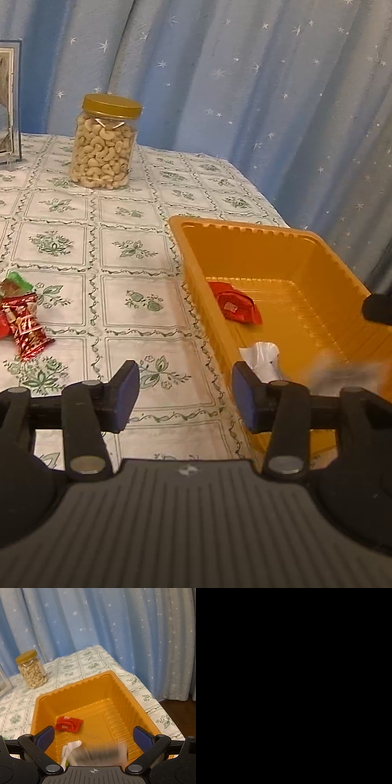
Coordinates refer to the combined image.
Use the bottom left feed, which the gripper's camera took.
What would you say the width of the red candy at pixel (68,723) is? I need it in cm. Probably around 3.5 cm.
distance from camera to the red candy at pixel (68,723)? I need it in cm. 30.4 cm from the camera.
